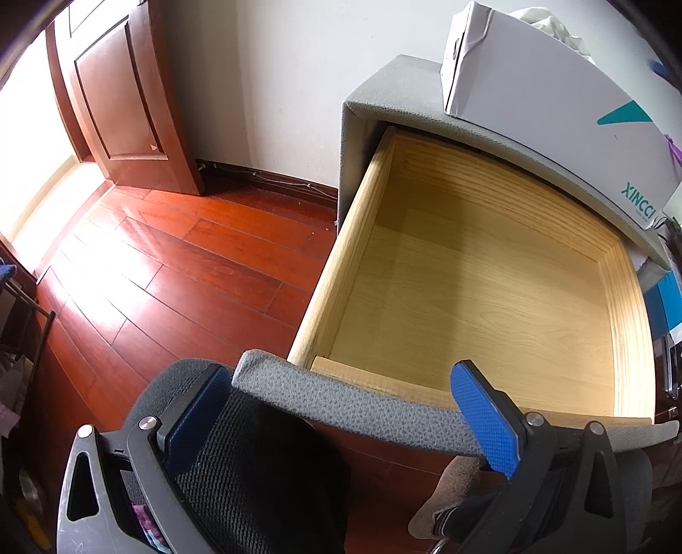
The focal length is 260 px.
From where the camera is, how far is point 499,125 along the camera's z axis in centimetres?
16.1

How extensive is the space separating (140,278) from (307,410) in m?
0.916

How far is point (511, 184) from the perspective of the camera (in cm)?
27.9

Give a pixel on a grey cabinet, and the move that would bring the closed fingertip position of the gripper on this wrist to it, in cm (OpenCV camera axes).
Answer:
(383,85), offset (4.6, -24.4, 7.8)

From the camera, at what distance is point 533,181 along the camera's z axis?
25.9 cm

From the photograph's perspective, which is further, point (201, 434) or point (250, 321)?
point (250, 321)

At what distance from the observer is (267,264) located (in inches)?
29.98

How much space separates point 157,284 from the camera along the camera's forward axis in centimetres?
71.8

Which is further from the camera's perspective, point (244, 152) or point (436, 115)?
point (244, 152)

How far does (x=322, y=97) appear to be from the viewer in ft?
1.826

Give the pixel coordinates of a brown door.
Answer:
[124, 98]

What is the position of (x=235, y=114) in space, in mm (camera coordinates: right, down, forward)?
(-339, -567, 669)

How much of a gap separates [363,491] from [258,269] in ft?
2.199

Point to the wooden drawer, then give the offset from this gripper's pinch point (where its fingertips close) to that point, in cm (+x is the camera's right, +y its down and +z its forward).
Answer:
(489,290), offset (17.1, -3.3, 13.4)

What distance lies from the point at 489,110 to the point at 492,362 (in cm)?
23.6

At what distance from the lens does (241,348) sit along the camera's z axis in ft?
2.099

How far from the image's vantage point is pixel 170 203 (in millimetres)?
895

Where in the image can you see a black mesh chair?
(239, 468)

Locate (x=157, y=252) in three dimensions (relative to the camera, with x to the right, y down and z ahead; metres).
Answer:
(-0.659, -0.130, 0.776)

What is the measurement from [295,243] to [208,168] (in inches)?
21.92
